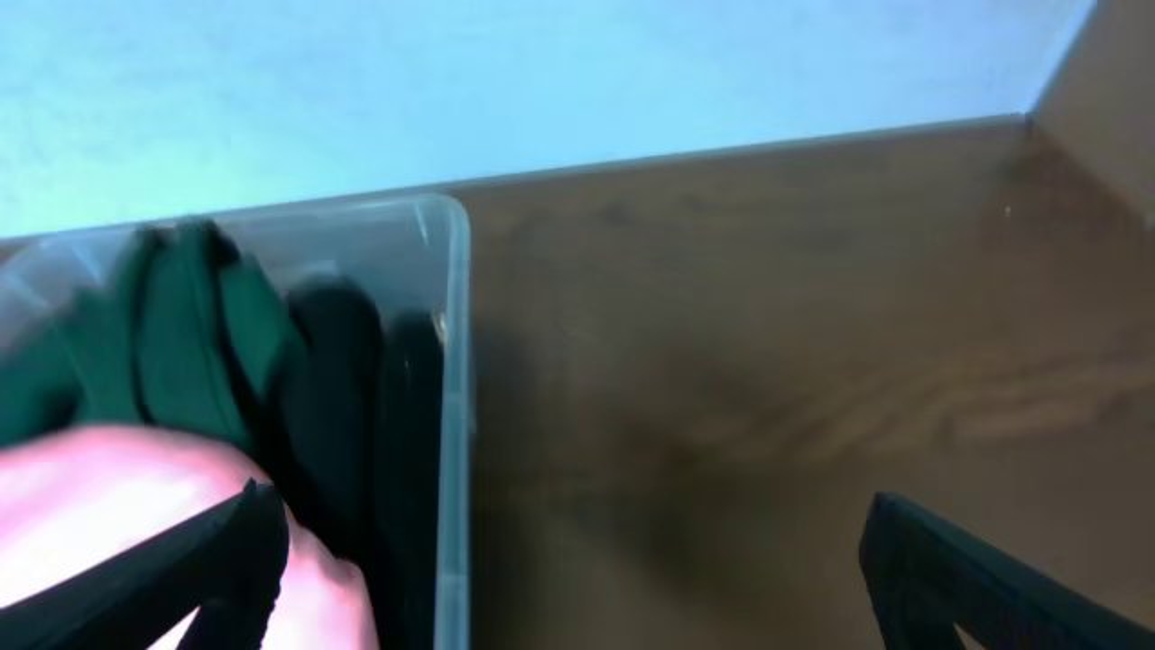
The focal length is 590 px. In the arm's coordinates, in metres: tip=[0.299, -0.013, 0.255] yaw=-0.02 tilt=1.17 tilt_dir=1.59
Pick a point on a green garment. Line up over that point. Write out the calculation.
Green garment: pixel (181, 334)
Going straight down, the gripper lands: below the image
Gap right in the image ≈ -0.188 m
Gap up in the image ≈ 0.135 m
Image right, in the arm's axes = (cos(yaw), sin(yaw)) = (cos(-0.02), sin(-0.02)) = (1.000, -0.020)
Image up, in the arm's axes = (-sin(yaw), cos(yaw)) = (0.020, 1.000)
Move = gap right * image right + gap up * image up = -0.188 * (1.000, -0.020) + 0.135 * (0.020, 1.000) = (-0.185, 0.139) m
Goal = tip + move = (0.299, -0.013) + (-0.185, 0.139) = (0.114, 0.126) m
Distance to move = sqrt((-0.185)^2 + 0.139^2) = 0.231 m
Lined up before moving (within 0.02 m)? 0.231 >= 0.02, so no
